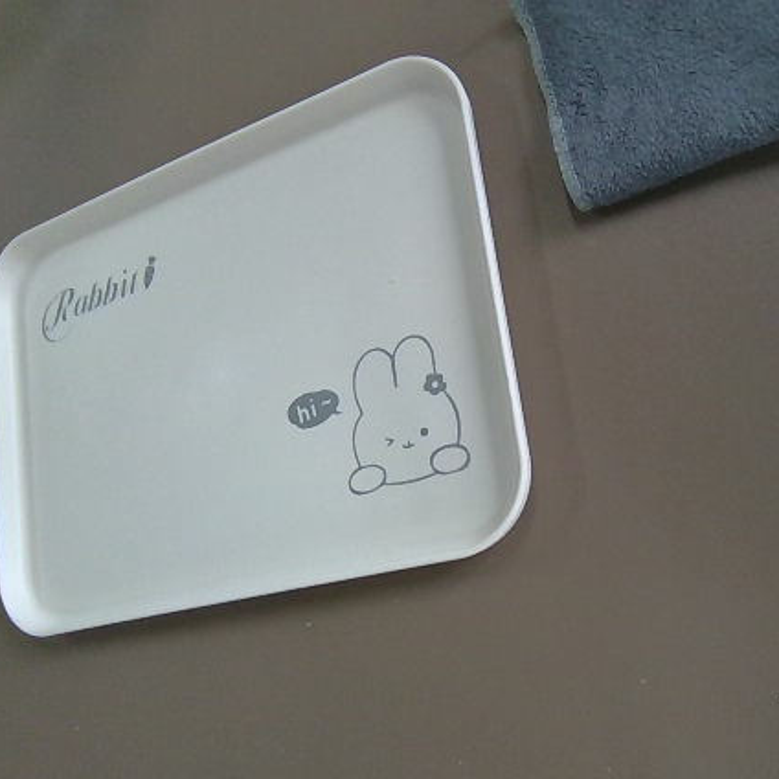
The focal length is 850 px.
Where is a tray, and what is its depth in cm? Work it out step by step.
Location: (252, 368)
Edge pixels: (198, 150), (279, 589)
Size in the image = √((279 - 198)² + (589 - 150)²) = 446 px
True size ≈ 22.4 cm
Depth = focal length · true size / size in the image = 850 · 22.4 / 446 = 42.7 cm
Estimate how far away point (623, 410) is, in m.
0.327
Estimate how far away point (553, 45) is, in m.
0.349
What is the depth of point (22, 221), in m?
0.495
